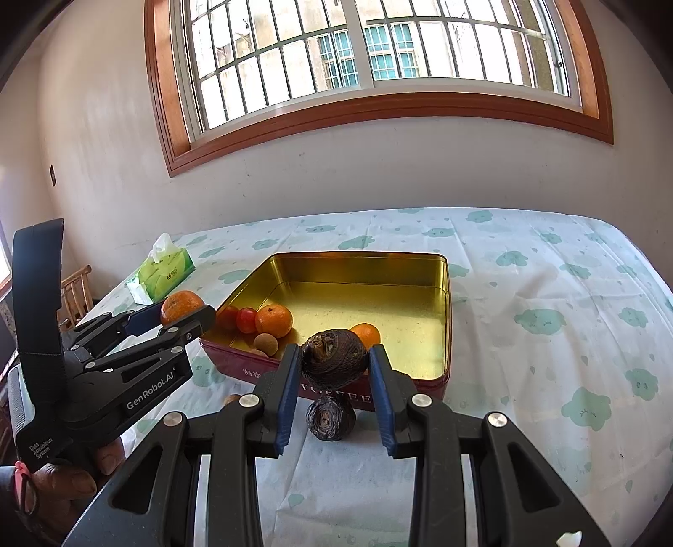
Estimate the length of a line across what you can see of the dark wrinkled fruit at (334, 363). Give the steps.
Physical span ≈ 2.9 cm
Endpoints: (319, 332), (345, 384)
Apparent span = √((345 − 319)² + (384 − 332)²) = 58 px
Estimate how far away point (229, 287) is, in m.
0.414
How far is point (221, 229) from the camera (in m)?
0.710
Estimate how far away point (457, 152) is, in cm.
55.3
